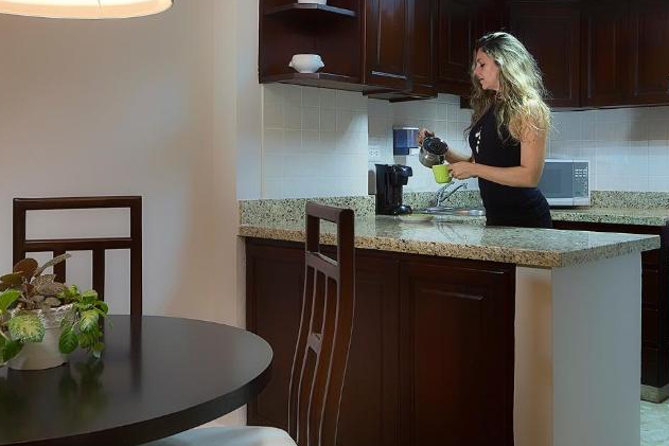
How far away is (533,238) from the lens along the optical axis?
2.35 m

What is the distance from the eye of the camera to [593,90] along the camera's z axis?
4.37m

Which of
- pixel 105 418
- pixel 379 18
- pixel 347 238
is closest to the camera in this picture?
pixel 105 418

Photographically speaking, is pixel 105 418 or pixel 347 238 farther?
pixel 347 238

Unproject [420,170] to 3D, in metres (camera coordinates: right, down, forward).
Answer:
(0.51, -0.32, 4.24)

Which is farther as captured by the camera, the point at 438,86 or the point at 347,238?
the point at 438,86

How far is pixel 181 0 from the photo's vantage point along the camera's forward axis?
10.2 ft

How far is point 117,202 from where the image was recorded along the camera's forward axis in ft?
7.45

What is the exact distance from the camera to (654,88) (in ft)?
13.5

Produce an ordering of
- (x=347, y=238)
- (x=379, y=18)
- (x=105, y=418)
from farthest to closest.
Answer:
(x=379, y=18), (x=347, y=238), (x=105, y=418)

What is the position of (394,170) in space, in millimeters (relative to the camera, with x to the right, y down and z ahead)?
(303, -266, 3570)

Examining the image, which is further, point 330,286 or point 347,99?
point 347,99

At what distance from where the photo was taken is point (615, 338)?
7.80ft

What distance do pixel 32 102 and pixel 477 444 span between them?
1967 mm

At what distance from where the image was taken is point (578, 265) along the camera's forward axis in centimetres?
215

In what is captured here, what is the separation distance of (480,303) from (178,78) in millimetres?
1681

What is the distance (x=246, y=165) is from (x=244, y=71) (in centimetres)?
42

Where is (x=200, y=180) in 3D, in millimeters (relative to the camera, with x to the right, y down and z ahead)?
(-595, -192, 3243)

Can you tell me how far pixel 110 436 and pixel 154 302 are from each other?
6.44ft

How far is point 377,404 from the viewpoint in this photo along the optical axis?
2606mm

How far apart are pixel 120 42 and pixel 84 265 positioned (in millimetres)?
900

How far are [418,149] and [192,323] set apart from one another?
251cm

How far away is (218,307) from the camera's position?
10.7ft
